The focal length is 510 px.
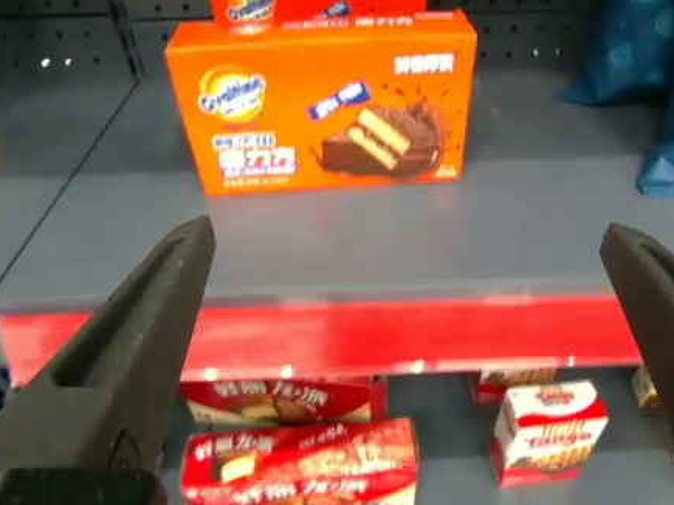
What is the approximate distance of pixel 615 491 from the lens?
0.58 m

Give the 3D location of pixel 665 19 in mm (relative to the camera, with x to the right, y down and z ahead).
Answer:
(247, -176, 357)

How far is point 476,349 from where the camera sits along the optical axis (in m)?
0.29

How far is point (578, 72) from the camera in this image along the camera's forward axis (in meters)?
0.49

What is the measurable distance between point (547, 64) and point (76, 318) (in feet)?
1.59

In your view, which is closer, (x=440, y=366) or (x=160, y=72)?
(x=440, y=366)

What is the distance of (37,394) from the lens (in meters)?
0.07

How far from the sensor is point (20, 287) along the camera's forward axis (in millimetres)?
295

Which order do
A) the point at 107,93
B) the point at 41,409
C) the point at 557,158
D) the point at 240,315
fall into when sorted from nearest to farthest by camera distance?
the point at 41,409, the point at 240,315, the point at 557,158, the point at 107,93

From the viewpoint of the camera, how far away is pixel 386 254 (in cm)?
29.9

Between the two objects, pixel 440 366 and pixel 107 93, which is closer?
pixel 440 366

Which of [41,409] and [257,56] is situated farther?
[257,56]

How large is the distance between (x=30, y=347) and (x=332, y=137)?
21.3cm

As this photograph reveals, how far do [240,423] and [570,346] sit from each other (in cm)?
49.9

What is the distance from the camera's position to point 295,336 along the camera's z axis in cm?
28.6

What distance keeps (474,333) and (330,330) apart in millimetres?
82

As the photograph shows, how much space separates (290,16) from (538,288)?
0.32 meters

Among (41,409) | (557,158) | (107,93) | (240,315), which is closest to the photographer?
(41,409)

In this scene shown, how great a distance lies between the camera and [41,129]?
433 millimetres

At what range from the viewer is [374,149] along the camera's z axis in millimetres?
338

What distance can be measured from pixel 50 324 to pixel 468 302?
0.749ft

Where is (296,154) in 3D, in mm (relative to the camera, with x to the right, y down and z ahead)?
(-26, -65, 338)

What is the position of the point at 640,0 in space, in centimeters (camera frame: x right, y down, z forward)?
(23.3, -19.4, 36.6)
